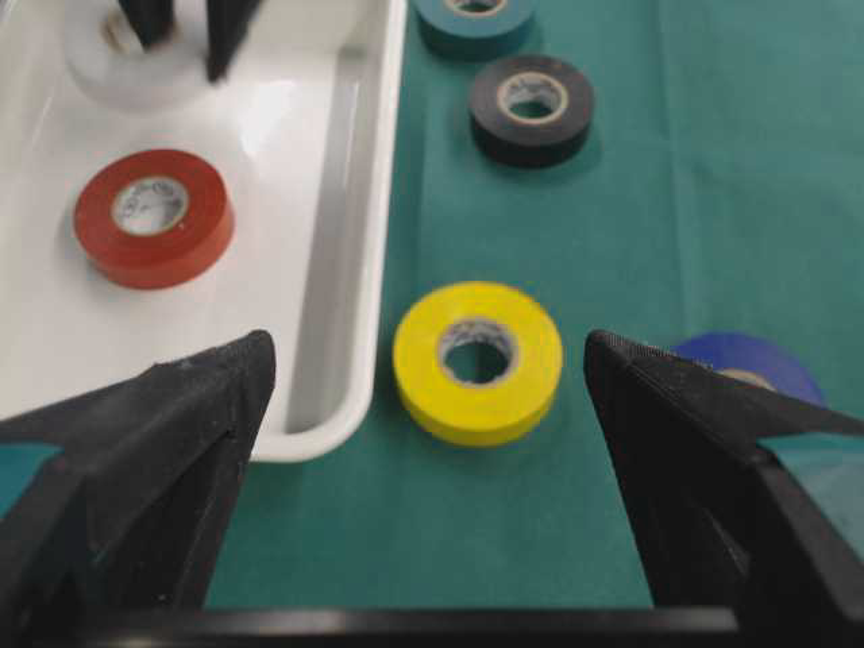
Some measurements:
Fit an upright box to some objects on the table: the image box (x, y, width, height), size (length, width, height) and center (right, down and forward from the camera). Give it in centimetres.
1. yellow tape roll: [393, 282, 170, 165]; [7.5, 7.2, 1.8]; [2.0, 1.9, 38.8] cm
2. black tape roll: [470, 55, 124, 112]; [6.6, 6.4, 1.8]; [5.3, -11.4, 46.7] cm

